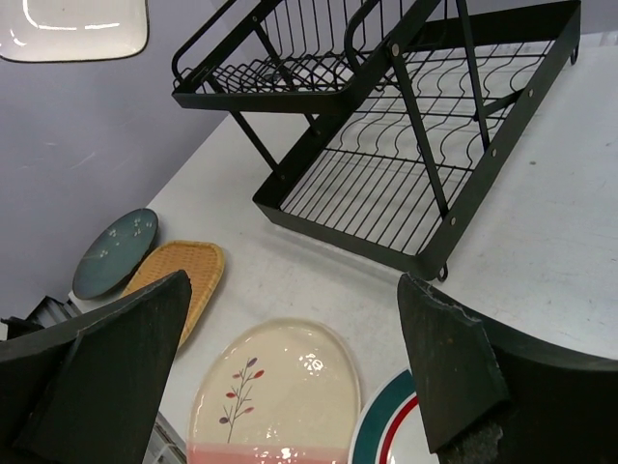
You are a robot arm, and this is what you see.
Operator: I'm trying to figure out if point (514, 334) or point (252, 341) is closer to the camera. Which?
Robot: point (514, 334)
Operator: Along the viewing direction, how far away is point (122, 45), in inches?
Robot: 13.4
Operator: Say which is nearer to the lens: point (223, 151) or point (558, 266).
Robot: point (558, 266)
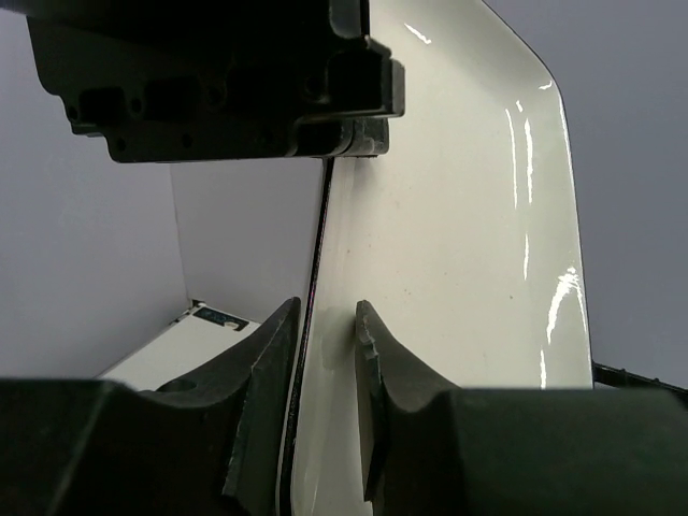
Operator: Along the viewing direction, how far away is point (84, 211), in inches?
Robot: 24.1
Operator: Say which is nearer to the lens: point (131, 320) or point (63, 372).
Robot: point (63, 372)
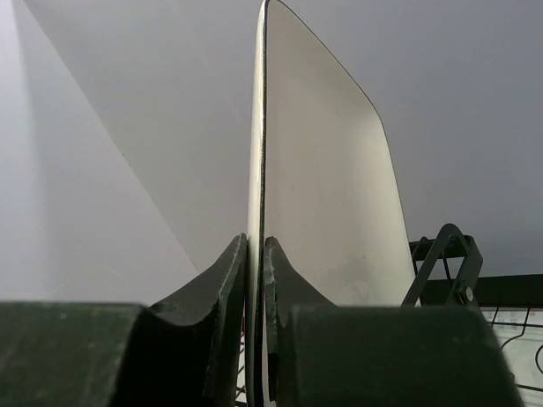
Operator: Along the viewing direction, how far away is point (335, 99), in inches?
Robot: 10.5
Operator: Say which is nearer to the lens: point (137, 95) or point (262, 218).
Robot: point (262, 218)
